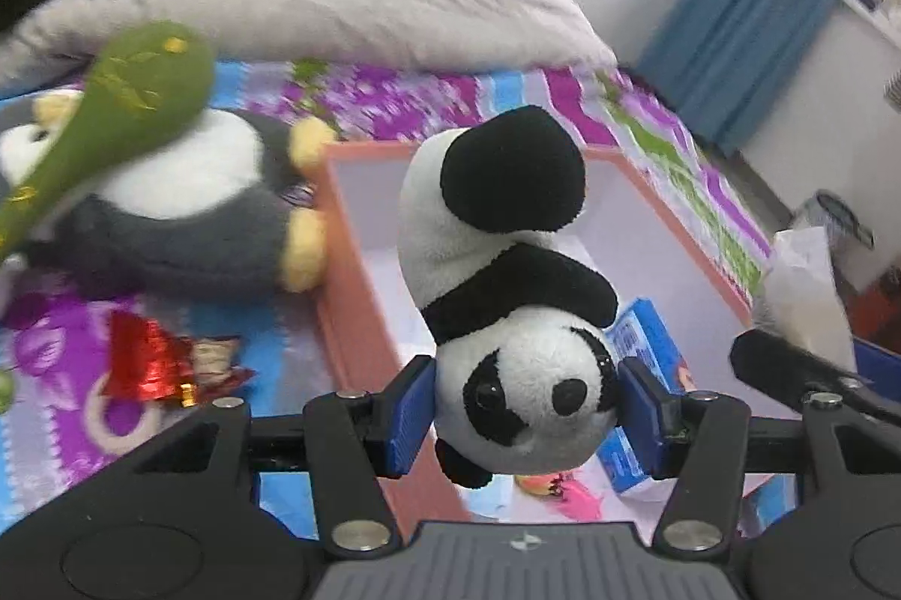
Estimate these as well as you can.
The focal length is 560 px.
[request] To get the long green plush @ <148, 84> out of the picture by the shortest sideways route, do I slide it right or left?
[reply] Left
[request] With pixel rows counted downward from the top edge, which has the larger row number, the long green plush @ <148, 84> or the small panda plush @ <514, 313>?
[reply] The small panda plush
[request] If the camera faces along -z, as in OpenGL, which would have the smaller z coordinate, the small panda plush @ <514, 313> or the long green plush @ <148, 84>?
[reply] The long green plush
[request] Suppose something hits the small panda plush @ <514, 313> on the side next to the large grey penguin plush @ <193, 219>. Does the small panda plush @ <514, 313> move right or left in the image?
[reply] Right
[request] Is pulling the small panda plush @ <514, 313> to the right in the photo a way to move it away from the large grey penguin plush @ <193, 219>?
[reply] Yes
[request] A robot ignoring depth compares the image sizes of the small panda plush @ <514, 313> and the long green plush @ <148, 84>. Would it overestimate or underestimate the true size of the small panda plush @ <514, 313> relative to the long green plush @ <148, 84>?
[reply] Overestimate
